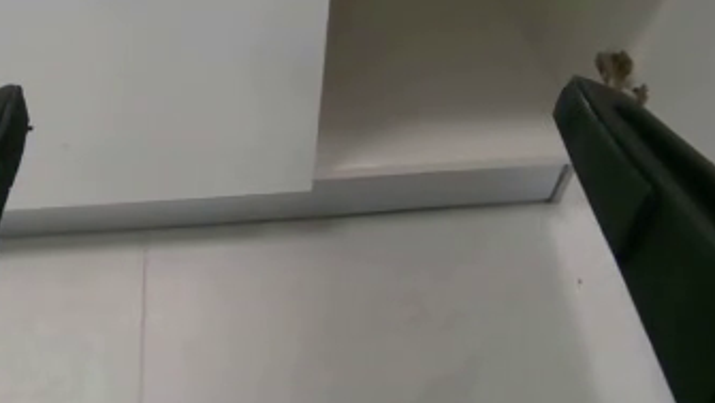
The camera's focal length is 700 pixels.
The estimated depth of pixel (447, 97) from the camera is 94.4cm.
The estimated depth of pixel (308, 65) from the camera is 69.1cm.
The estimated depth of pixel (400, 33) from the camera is 101.0cm.
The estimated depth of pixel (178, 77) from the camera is 67.2cm.
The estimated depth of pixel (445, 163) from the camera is 87.6cm.
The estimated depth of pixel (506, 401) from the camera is 80.0cm.
